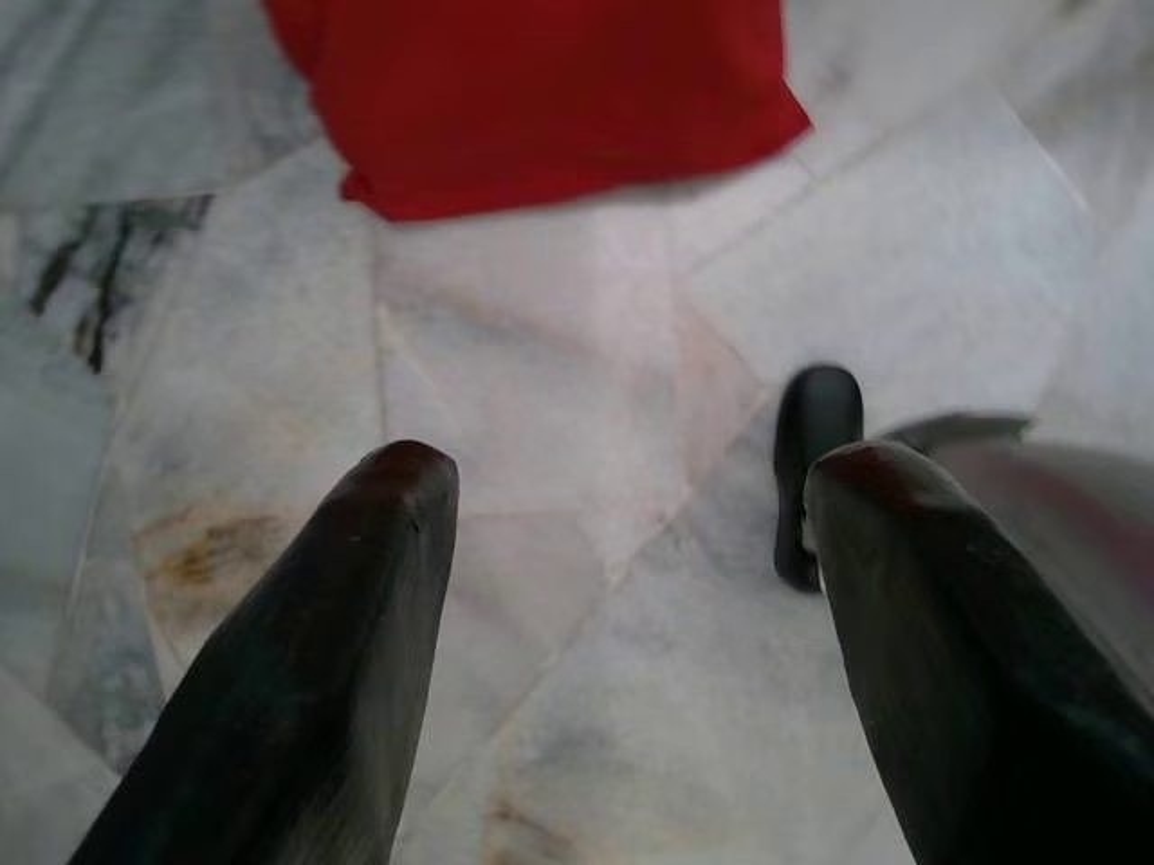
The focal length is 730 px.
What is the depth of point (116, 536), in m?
0.698
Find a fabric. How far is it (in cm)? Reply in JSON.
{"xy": [462, 107], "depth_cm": 49.6}
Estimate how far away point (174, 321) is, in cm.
67.2
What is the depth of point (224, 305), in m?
0.665
